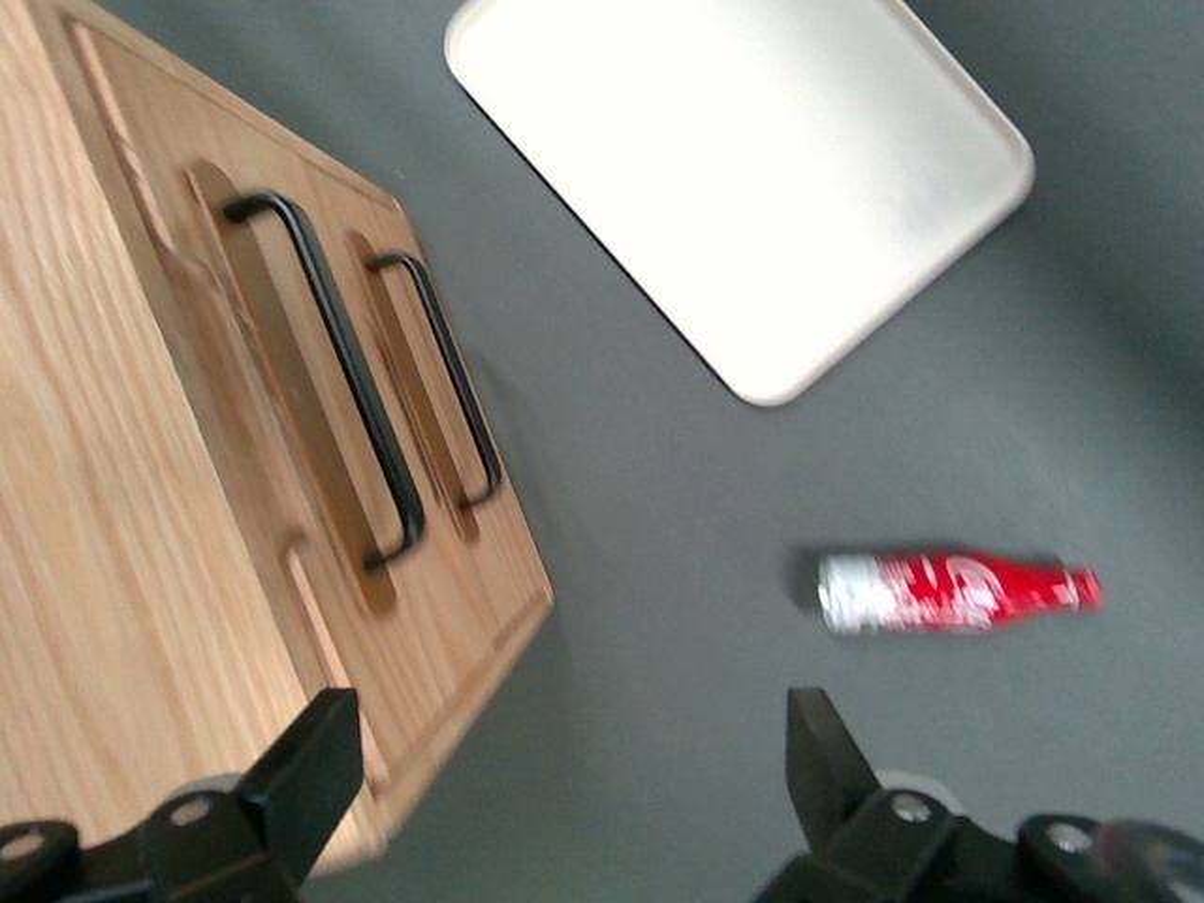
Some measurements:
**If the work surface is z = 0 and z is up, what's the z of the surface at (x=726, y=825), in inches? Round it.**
0

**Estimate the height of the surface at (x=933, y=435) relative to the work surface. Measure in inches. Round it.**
0

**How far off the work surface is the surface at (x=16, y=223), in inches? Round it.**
13

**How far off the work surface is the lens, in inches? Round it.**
22

